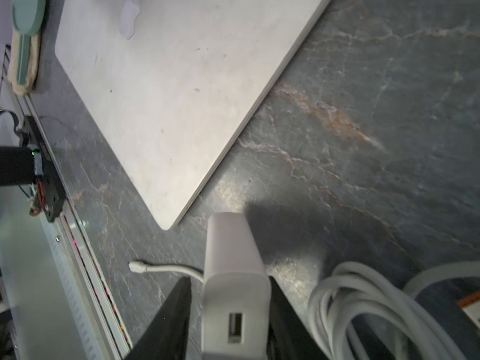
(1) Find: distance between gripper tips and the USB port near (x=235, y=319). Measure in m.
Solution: It's 0.025 m.
